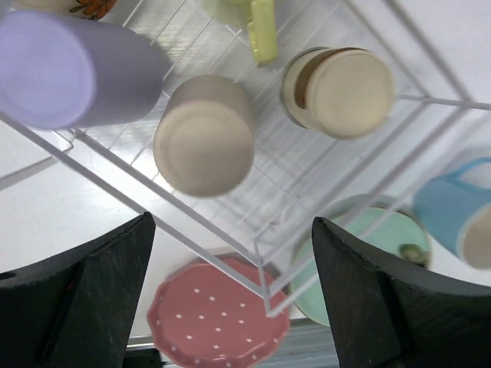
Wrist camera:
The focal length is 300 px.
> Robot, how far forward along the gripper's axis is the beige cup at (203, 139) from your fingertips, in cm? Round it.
5
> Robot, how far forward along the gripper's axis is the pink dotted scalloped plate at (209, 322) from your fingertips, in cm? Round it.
4
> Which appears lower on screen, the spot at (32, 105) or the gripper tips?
the gripper tips
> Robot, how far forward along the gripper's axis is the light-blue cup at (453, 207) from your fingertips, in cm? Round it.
11
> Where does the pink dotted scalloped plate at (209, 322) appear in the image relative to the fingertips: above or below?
below
